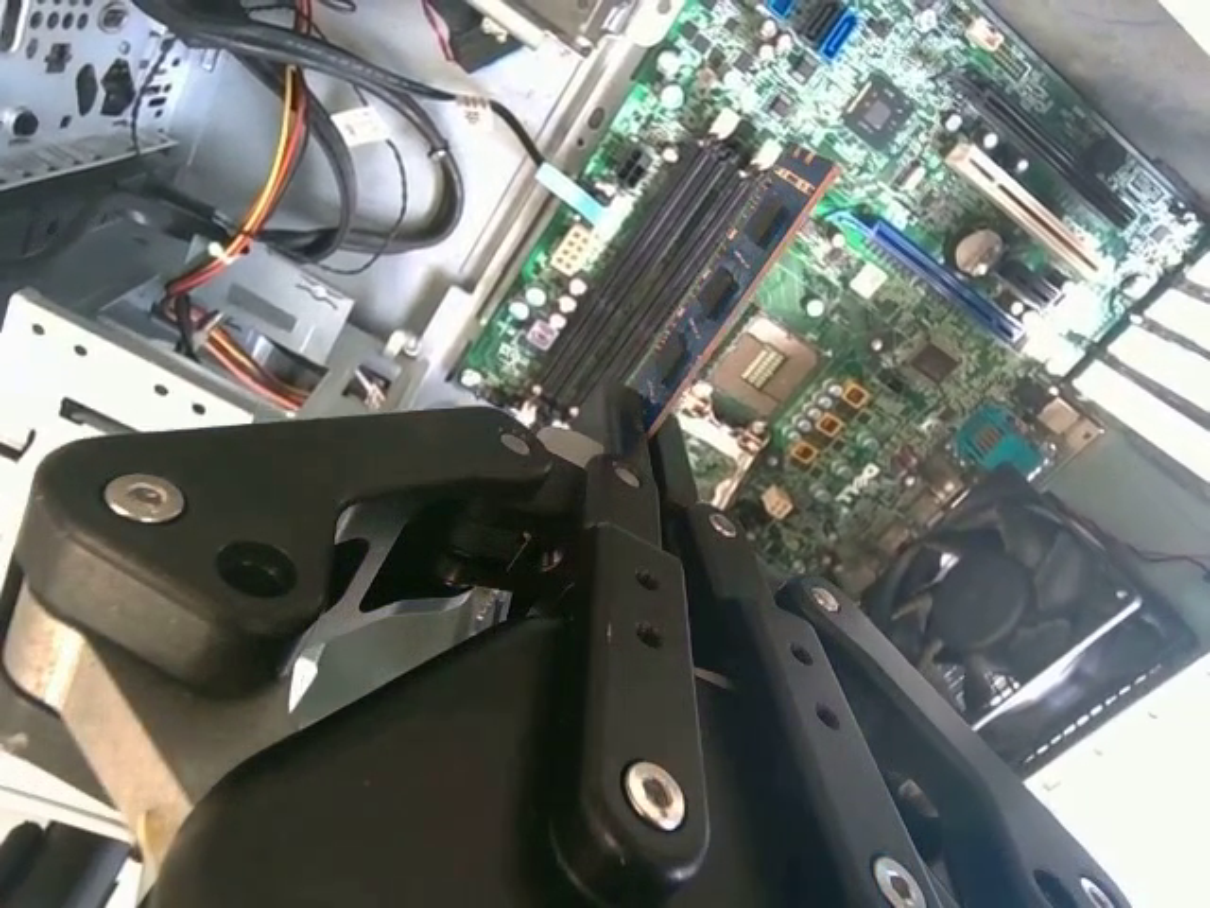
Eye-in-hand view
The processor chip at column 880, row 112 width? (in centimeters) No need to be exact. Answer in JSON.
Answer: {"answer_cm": 2}
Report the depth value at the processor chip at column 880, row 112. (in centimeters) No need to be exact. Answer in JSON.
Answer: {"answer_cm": 30}
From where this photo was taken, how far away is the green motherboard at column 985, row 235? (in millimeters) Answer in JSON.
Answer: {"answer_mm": 319}
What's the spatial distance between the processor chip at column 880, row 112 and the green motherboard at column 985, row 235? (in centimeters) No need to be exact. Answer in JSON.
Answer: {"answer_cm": 7}
